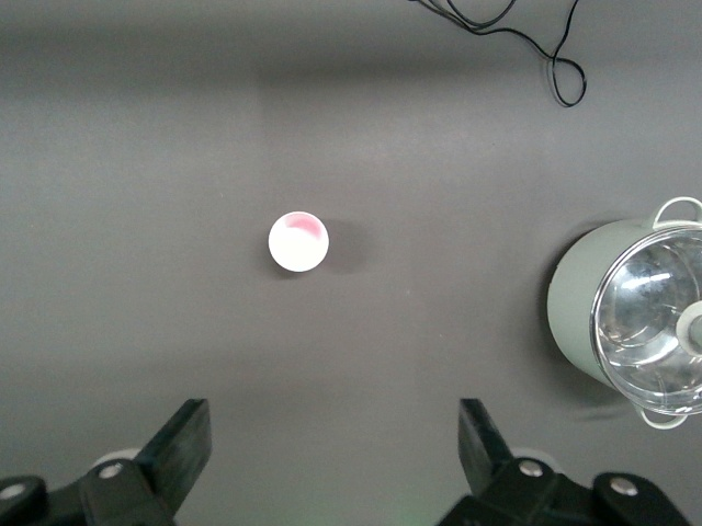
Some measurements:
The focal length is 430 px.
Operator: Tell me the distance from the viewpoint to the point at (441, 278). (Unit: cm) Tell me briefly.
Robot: It's about 64.7 centimetres away.
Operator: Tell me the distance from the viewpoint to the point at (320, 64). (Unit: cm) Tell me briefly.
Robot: It's about 59.9 centimetres away.
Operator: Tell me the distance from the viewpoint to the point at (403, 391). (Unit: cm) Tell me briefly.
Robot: It's about 66.6 centimetres away.
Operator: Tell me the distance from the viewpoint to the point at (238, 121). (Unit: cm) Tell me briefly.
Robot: It's about 60.4 centimetres away.
